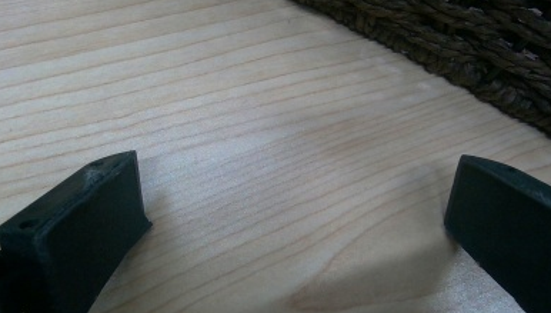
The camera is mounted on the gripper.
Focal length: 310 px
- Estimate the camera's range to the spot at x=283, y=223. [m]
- 0.123 meters, roughly.
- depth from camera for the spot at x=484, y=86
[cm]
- Roughly 14.8 centimeters.
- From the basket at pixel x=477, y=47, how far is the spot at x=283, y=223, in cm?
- Straight line: 11.7 centimeters.
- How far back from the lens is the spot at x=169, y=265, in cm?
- Approximately 11.5 centimeters.
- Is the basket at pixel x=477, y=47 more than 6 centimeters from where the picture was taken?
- Yes
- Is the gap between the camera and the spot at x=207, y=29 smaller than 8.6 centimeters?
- No
